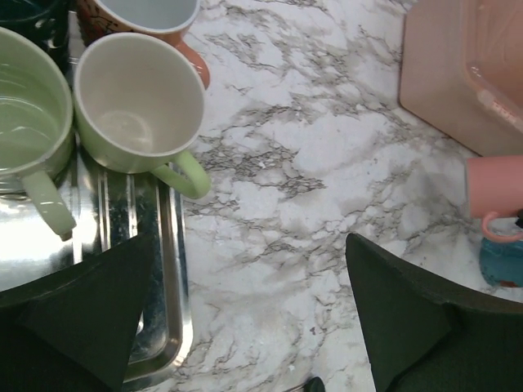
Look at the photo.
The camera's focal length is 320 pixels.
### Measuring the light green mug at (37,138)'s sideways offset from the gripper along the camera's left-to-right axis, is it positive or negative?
negative

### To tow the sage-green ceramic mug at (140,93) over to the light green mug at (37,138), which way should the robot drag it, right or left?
left

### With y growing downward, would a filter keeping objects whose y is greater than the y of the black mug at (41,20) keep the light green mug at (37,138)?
yes

